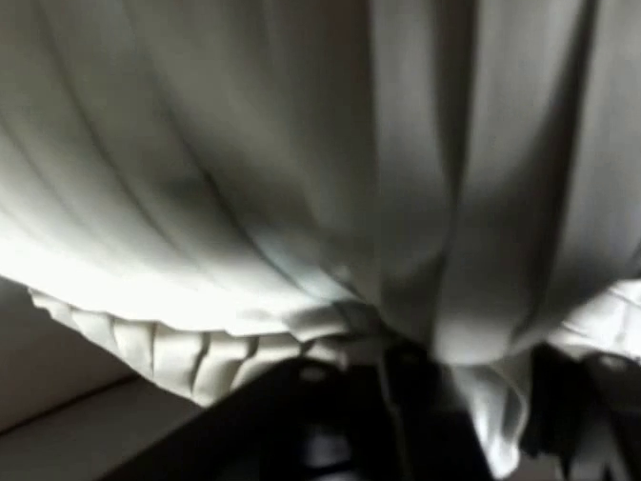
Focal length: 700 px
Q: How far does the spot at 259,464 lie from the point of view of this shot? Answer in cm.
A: Approximately 10.2 centimetres
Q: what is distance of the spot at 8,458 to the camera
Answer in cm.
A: Approximately 50.6 centimetres
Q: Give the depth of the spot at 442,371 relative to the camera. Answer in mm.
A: Approximately 126 millimetres
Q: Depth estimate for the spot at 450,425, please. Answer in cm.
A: Approximately 9.9 centimetres
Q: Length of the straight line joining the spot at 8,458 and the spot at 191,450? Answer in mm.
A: Approximately 480 millimetres
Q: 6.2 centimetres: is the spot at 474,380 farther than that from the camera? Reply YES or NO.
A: YES
